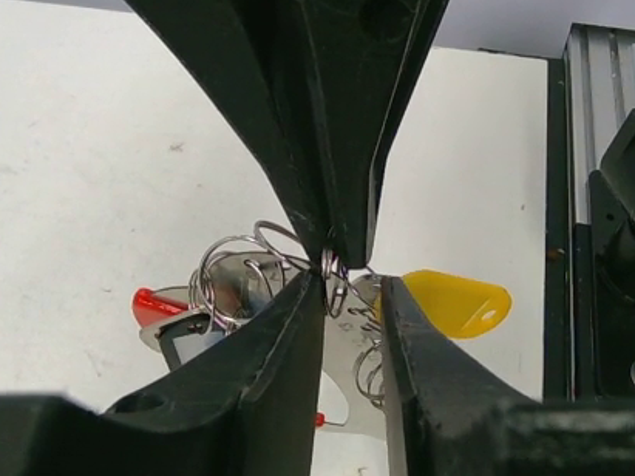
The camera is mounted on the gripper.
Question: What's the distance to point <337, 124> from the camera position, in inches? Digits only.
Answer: 4.3

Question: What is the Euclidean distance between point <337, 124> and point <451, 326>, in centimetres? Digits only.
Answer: 8.3

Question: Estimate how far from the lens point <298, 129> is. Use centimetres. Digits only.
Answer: 11.9

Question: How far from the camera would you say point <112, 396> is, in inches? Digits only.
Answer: 16.1

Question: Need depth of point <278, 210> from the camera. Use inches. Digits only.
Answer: 19.3

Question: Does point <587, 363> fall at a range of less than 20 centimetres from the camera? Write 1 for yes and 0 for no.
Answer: 0

